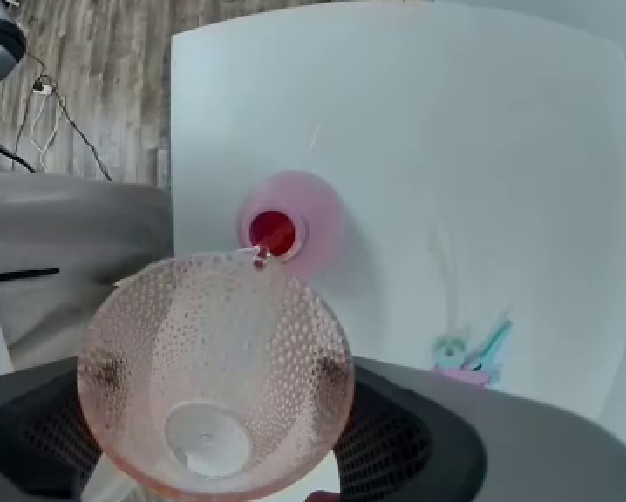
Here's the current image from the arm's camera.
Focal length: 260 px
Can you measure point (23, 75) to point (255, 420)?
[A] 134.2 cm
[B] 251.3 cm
B
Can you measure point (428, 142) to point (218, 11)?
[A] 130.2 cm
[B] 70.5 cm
A
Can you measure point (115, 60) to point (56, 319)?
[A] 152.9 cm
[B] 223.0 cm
A
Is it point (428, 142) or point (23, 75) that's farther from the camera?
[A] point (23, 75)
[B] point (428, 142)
A
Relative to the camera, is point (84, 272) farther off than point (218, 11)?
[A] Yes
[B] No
B
